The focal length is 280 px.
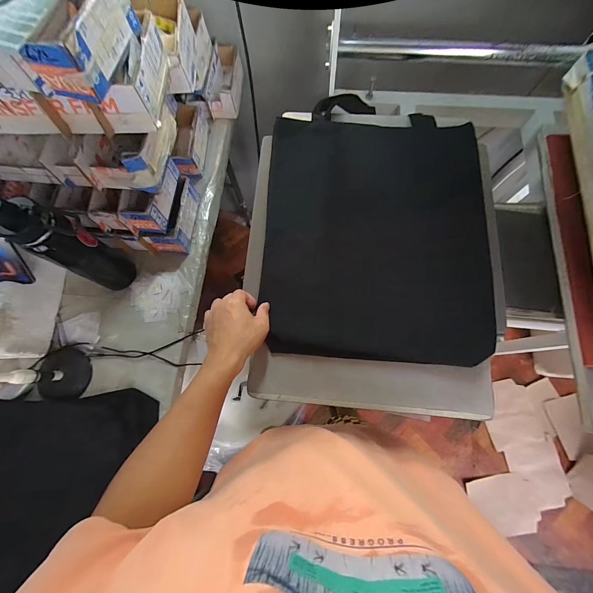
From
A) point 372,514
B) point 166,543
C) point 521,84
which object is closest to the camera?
point 166,543

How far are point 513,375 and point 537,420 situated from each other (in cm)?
20.9

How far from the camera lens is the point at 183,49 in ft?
1.815

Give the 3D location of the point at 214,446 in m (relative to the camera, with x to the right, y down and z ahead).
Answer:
(-0.282, 0.515, 0.968)

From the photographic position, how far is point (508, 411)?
51.87 inches

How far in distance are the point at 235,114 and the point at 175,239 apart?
401 mm

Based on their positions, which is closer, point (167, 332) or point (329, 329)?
point (329, 329)

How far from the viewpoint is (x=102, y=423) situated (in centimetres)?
59.0

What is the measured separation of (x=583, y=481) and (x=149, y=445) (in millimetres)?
1751

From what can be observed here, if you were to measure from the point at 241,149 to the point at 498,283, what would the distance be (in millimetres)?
949

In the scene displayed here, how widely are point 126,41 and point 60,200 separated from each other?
32.2 cm

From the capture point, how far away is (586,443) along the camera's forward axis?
1199 mm

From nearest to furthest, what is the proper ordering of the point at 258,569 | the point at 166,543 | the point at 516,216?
1. the point at 258,569
2. the point at 166,543
3. the point at 516,216

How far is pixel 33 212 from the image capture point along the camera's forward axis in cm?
40.9

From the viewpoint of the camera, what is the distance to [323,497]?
0.878ft

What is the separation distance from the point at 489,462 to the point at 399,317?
1.219m

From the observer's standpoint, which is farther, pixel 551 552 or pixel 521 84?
pixel 551 552

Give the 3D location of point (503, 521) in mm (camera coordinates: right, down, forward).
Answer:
(863, 940, 1175)

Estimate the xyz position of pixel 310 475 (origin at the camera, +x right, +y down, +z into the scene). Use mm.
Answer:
(15, 195, 307)

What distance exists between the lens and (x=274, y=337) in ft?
1.615

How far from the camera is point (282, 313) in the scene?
499 millimetres

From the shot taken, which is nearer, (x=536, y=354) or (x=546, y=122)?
(x=546, y=122)

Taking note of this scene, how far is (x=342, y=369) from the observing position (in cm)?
48.4
